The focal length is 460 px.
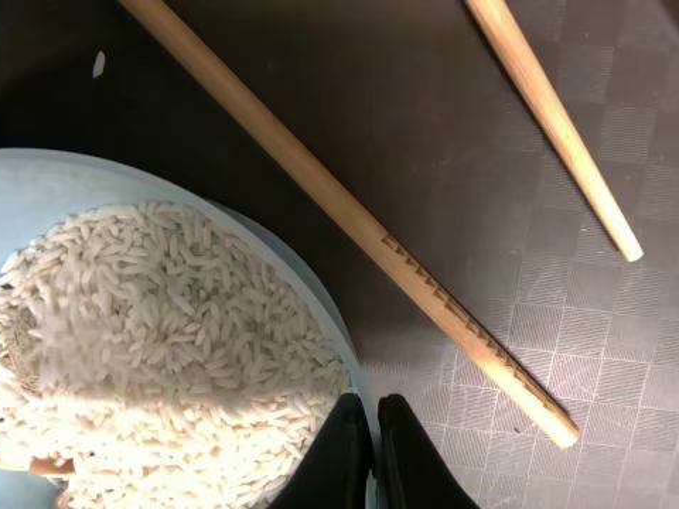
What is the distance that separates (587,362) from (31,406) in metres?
0.147

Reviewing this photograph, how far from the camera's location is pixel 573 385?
0.385ft

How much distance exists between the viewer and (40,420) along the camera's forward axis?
126mm

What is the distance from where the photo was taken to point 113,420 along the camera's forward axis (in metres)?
0.124

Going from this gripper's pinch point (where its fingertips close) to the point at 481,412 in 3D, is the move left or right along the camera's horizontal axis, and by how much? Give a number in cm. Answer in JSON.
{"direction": "right", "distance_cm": 3.4}

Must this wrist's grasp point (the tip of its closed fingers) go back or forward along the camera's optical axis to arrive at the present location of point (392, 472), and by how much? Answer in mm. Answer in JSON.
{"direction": "back", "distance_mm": 32}

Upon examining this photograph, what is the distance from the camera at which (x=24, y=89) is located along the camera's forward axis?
0.398 feet

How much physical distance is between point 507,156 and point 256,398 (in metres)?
0.086

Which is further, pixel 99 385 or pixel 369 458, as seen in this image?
pixel 99 385

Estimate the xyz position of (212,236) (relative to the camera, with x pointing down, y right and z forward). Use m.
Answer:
(-0.004, -0.031, 0.115)

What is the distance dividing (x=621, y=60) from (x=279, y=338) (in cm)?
10.3

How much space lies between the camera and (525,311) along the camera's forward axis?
0.115 metres

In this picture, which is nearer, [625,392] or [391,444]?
[391,444]

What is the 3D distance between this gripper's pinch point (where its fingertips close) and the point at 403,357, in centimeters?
3.1

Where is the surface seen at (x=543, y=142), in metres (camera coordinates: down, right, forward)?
(-0.027, 0.048, 0.106)

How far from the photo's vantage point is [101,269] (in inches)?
4.70

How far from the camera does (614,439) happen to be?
0.119 m

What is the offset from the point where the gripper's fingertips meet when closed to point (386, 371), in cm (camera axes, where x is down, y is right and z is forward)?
(-0.2, 0.8, 2.9)

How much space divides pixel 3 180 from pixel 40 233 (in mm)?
19

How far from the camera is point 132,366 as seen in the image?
0.122 metres

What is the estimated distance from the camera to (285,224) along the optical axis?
0.119m

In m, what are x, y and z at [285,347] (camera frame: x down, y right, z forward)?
(0.023, -0.013, 0.116)

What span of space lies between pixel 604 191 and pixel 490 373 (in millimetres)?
53

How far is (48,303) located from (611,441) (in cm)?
15.3
